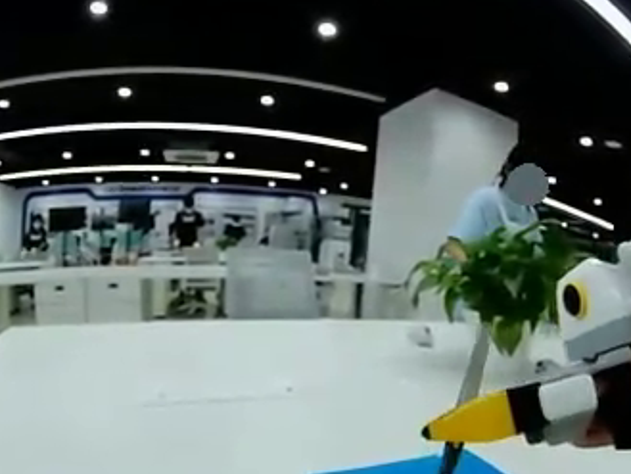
How far does the camera sit from the surface at column 45, row 112, in m? Number only.
3.92
Estimate how far the surface at column 37, row 311 lies from the surface at column 123, row 119 in the physical scene. In m, please. Number only.
3.08
How far is the surface at column 444, row 200 from where the picture was taken, in m? Number only.
3.23
